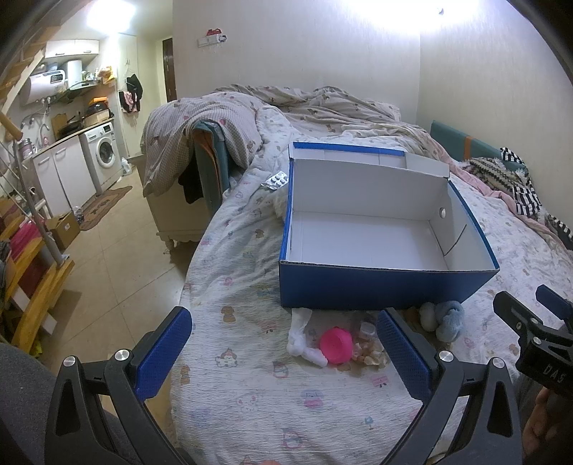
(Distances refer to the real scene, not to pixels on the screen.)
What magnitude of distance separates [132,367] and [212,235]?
0.403m

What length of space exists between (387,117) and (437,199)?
1.233 metres

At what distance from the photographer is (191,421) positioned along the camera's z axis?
0.176m

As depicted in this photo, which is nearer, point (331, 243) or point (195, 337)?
point (195, 337)

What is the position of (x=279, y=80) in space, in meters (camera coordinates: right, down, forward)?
(-0.035, -1.247, 1.351)

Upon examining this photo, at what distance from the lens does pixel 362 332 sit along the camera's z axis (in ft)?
0.866

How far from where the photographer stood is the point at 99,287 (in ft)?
3.050

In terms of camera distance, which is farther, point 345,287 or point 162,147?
point 162,147

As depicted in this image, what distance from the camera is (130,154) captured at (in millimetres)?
2381

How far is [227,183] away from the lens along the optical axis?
656mm

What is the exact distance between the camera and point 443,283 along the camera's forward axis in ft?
0.769

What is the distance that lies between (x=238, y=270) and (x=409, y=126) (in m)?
1.351

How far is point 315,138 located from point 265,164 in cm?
64.1

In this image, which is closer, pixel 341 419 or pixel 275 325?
pixel 341 419

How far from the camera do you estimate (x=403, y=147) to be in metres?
0.980

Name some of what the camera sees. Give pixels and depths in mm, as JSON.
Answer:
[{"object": "fluffy light-blue scrunchie", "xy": [449, 318], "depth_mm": 214}, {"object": "white cloth", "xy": [299, 331], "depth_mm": 279}, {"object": "pill blister pack", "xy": [275, 180], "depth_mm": 650}, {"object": "tiled floor", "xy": [118, 279], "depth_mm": 983}, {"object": "beige ruffled scrunchie", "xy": [369, 354], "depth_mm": 247}]

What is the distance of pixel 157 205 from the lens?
92.1 centimetres

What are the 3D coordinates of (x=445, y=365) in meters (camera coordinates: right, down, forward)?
(0.058, 0.044, 0.055)
